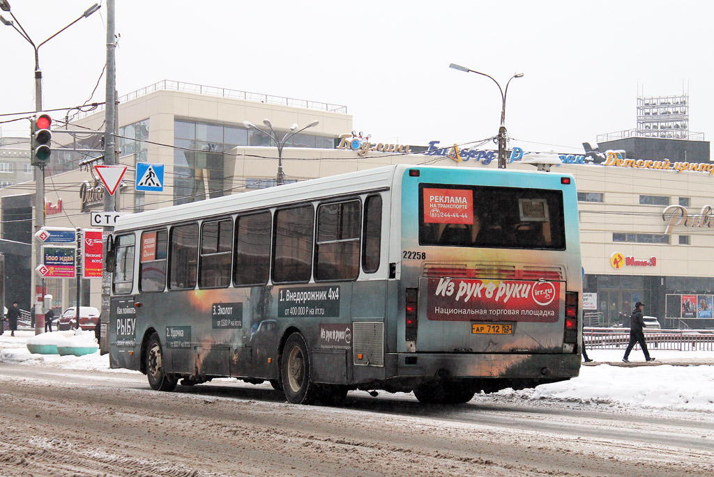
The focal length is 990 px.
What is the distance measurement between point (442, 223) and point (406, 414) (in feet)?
7.52

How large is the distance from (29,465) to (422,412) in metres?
5.62

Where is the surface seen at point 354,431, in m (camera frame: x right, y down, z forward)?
(-0.02, 1.86, 9.55)

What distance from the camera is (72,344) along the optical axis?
28922 millimetres

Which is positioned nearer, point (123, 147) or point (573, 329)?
point (573, 329)

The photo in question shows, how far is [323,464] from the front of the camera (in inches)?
297

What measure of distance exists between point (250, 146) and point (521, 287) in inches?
2267

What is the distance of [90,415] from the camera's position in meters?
11.1

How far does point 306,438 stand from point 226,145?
207 ft

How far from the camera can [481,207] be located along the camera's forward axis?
11719mm

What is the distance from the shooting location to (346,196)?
40.2 ft

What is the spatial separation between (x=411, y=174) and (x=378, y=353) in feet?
6.91

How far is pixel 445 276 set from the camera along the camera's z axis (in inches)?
448

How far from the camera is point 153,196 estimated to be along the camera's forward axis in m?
67.1

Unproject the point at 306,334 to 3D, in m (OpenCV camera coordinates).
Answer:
(-0.65, 1.25, 12.82)

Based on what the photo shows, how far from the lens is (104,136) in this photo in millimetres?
25609

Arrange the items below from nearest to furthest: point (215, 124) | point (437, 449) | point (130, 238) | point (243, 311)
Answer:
point (437, 449), point (243, 311), point (130, 238), point (215, 124)

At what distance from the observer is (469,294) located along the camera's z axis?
1150 centimetres

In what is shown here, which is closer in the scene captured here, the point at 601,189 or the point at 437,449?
the point at 437,449

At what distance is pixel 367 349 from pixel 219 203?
4.38 meters

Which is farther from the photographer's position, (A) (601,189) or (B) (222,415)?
(A) (601,189)

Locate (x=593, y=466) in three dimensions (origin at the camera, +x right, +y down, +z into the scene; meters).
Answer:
(1.75, 1.69, 7.33)

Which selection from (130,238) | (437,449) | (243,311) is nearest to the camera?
(437,449)
